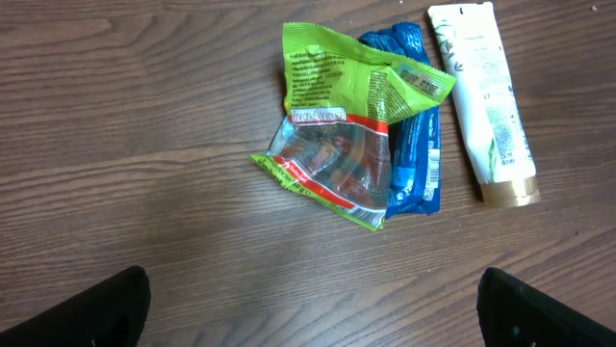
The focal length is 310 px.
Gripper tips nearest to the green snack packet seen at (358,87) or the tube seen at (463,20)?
The green snack packet
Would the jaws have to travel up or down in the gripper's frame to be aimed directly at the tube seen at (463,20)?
Up
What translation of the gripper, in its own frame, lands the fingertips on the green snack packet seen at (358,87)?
Right 3.9 cm / up 2.5 cm / forward 18.2 cm
